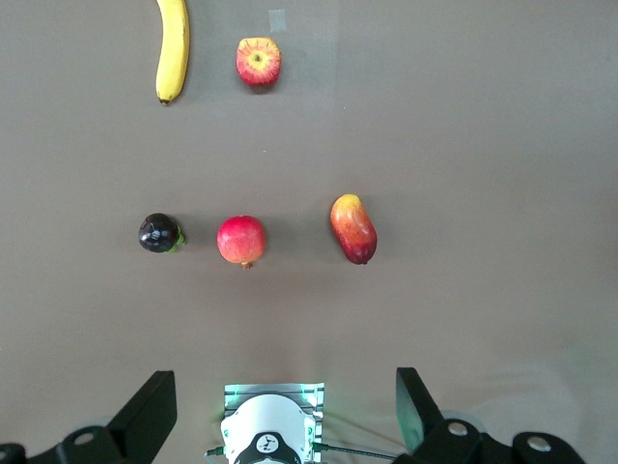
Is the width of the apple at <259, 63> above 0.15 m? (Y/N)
N.
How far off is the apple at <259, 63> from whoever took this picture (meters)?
0.515 m.
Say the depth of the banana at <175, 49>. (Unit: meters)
0.526 m.
